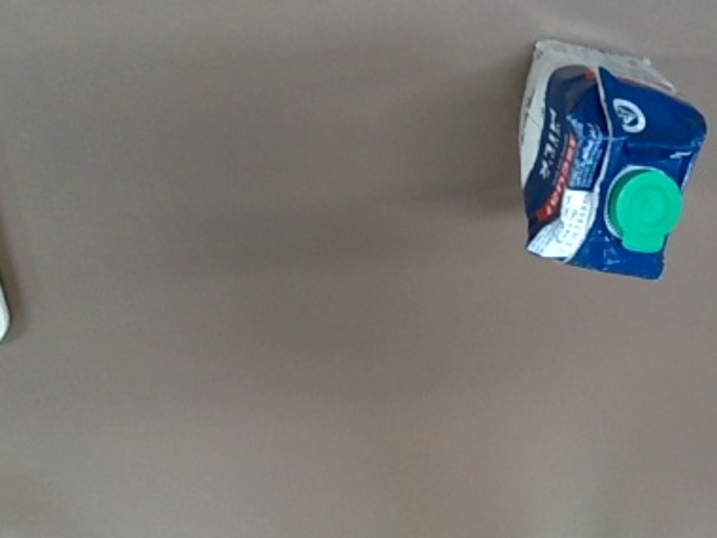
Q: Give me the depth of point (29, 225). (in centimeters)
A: 59.3
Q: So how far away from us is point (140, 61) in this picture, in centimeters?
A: 52.6
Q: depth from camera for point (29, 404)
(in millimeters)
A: 667
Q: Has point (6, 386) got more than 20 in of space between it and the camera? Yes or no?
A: yes
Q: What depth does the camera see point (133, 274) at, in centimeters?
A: 59.6
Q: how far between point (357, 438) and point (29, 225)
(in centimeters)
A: 30.8
